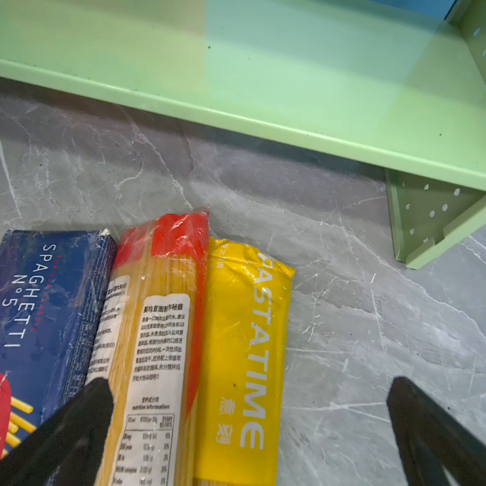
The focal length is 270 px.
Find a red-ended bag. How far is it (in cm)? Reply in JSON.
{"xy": [160, 295], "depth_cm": 18.4}
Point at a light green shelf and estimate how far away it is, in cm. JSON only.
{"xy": [295, 84], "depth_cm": 17.9}
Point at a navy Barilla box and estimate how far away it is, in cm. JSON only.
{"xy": [35, 303], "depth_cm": 17.8}
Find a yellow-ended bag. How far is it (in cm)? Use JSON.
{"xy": [244, 336], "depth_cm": 19.0}
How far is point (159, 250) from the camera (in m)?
0.201
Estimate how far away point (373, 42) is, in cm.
22.1
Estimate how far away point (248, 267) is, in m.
0.220
